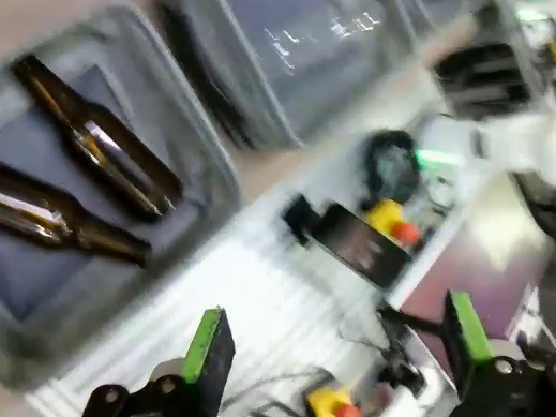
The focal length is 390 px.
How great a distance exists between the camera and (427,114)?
0.860 m

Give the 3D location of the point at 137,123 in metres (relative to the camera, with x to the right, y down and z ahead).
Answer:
(-0.139, -0.084, 0.361)

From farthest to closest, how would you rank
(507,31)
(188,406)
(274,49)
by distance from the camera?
(507,31) → (274,49) → (188,406)

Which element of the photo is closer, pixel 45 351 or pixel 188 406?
pixel 188 406

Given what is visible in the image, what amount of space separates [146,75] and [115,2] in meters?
0.079

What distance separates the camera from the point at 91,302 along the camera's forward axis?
34.1cm

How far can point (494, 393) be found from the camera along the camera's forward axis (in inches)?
3.16

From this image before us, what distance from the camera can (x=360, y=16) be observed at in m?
0.498

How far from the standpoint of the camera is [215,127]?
1.380ft

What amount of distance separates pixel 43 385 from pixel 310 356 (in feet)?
1.710

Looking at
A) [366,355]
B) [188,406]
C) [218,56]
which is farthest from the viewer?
[366,355]

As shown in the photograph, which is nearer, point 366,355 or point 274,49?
point 274,49

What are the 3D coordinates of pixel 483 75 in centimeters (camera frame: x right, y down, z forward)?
(118.8, -76.1, 193.0)

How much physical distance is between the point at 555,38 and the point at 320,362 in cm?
178.6

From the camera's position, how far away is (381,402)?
0.794 m

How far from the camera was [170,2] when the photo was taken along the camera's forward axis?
34.3cm

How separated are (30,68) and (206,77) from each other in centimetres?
17.3

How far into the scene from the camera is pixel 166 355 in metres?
0.541

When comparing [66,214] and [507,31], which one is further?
[507,31]

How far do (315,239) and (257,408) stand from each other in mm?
320

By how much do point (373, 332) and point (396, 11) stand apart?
2.044 ft

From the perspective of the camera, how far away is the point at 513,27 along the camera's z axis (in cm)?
133.6

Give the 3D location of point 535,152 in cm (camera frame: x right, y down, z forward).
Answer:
(49.1, -10.5, 62.2)
